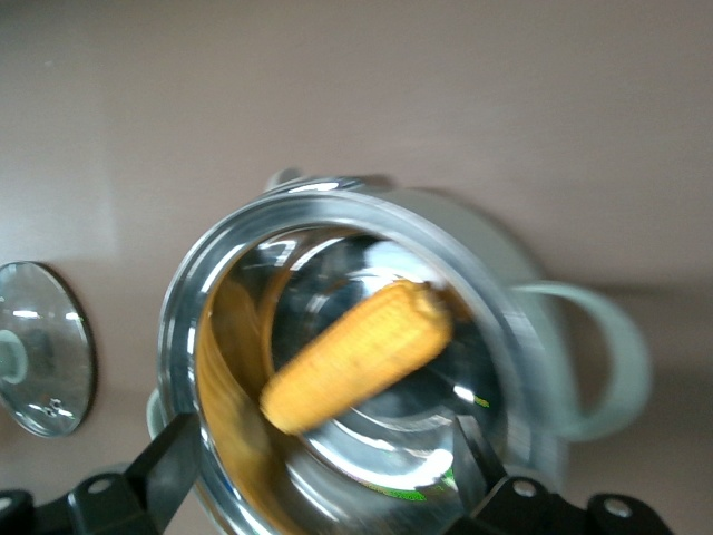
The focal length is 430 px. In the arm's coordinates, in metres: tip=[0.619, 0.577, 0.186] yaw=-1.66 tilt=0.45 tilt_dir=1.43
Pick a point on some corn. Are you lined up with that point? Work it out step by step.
Corn: at (397, 329)
Going straight down, the gripper lands at: (404, 364)
Offset right in the picture: about -0.002 m
Offset up in the picture: about 0.020 m
Picture right, in the arm's axes = (cos(yaw), sin(yaw)) = (cos(-1.66), sin(-1.66)) = (-0.089, -0.996)
Picture up, in the arm's axes = (-sin(yaw), cos(yaw)) = (0.996, -0.089)
Move = offset right * picture right + offset up * picture up = -0.002 * (-0.089, -0.996) + 0.020 * (0.996, -0.089) = (0.020, 0.000) m
Target = tip + move = (0.619, 0.577) + (0.020, 0.000) = (0.639, 0.577) m
Length of the move = sqrt(0.020^2 + 0.000^2) = 0.02000 m
Lined up (within 0.02 m)? 0.02000 >= 0.02, so no
